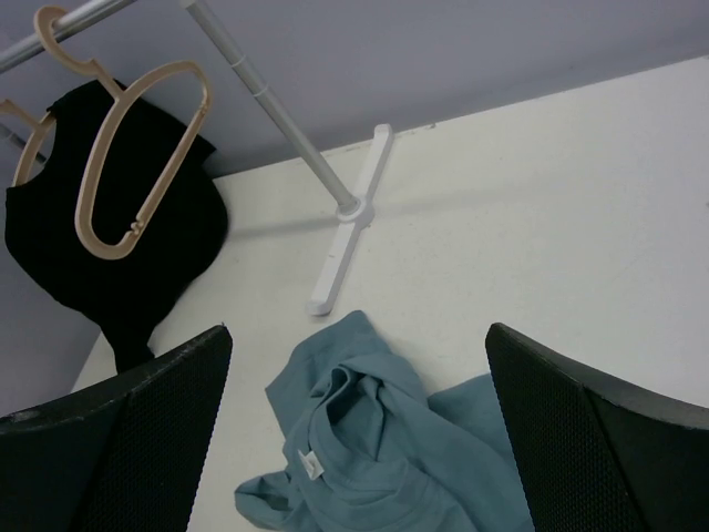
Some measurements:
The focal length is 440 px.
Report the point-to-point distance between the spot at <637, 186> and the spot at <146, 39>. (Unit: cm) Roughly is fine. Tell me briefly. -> Roughly 81 cm.
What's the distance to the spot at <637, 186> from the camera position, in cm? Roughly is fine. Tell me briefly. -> 53 cm, roughly.
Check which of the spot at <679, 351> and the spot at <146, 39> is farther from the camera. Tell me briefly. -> I'd go with the spot at <146, 39>.
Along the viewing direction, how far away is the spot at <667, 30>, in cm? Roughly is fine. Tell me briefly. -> Close to 60 cm.
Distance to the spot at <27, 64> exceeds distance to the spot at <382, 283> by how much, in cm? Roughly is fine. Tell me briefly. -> 21 cm farther.
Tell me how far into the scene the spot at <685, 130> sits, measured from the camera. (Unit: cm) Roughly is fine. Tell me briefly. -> Roughly 54 cm.
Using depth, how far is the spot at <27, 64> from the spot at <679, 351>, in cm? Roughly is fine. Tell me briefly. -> That's roughly 114 cm.
